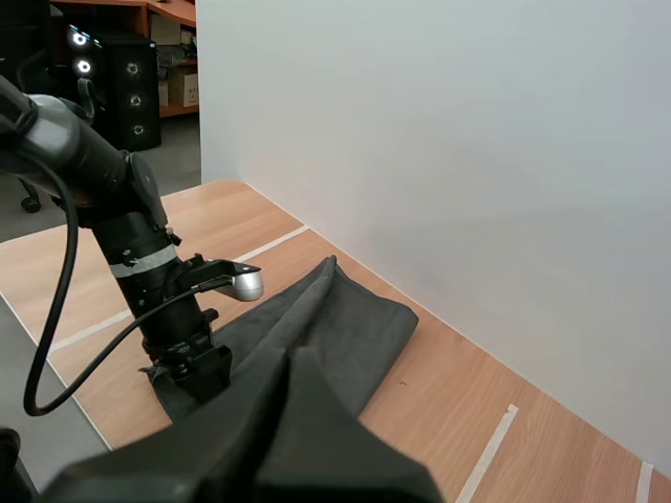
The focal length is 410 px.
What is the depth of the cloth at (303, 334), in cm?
57.2
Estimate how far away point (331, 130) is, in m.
0.639
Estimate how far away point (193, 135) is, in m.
2.529
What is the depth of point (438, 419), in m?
0.504
